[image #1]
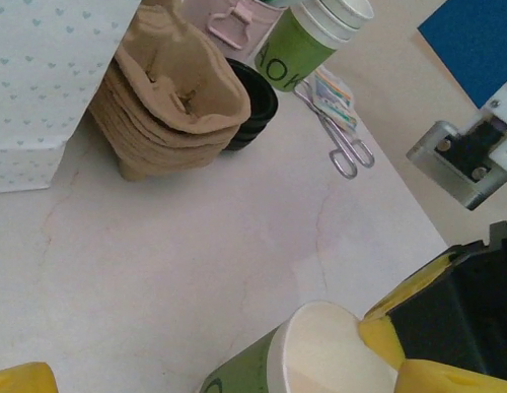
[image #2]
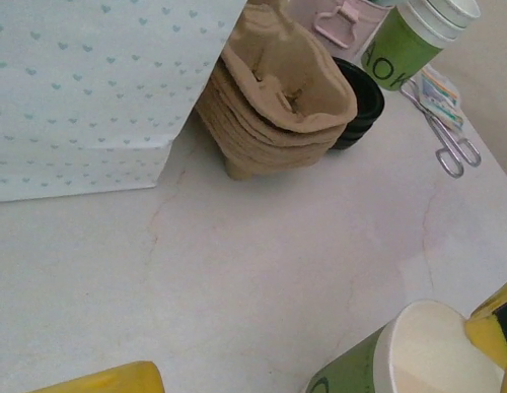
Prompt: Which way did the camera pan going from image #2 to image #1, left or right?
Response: Right

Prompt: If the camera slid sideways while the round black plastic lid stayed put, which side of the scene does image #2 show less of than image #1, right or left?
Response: Right

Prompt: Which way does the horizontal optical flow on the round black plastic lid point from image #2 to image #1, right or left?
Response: Left

